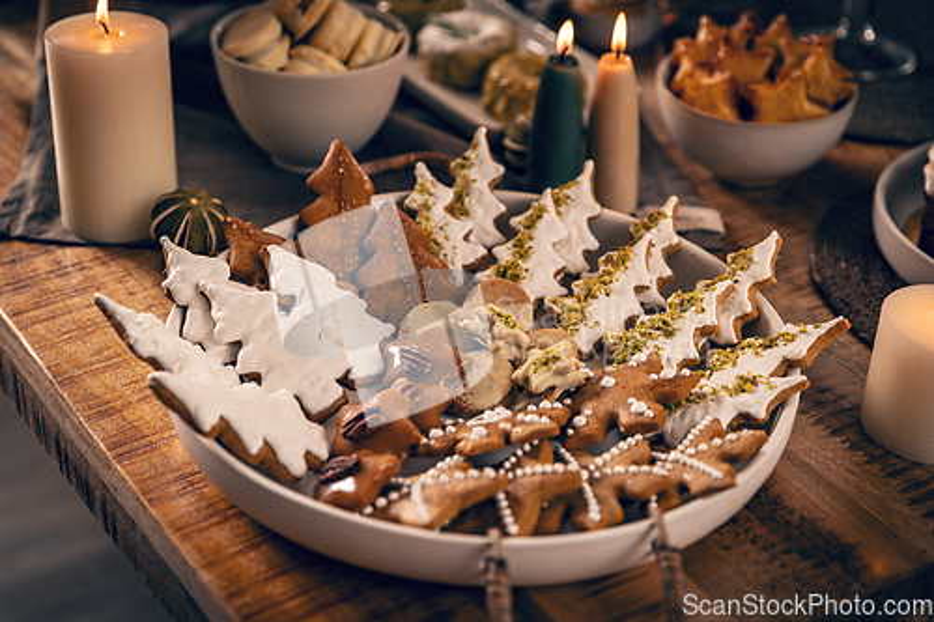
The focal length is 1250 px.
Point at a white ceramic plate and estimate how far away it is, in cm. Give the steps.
Pixel: (464, 546)
Edge pixels: (273, 529), (789, 423)
Span in the image = √((789 - 273)² + (529 - 423)²) = 527 px
True span ≈ 24.2 cm
Distance from the camera = focal length · true span / span in the image = 1250 · 24.2 / 527 = 57.4 cm
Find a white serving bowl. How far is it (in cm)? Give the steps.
Pixel: (748, 139)
Edge pixels: (665, 124), (832, 148)
Span in the image = √((832 - 665)² + (148 - 124)²) = 169 px
True span ≈ 11.2 cm
Distance from the camera = focal length · true span / span in the image = 1250 · 11.2 / 169 = 82.8 cm
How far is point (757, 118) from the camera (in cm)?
82.6
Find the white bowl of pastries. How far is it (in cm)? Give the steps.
Pixel: (753, 99)
Edge pixels: (656, 86), (852, 113)
Span in the image = √((852 - 656)² + (113 - 86)²) = 198 px
True span ≈ 13.3 cm
Distance from the camera = focal length · true span / span in the image = 1250 · 13.3 / 198 = 84.0 cm
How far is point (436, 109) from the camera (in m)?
0.92
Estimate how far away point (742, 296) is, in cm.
68.2
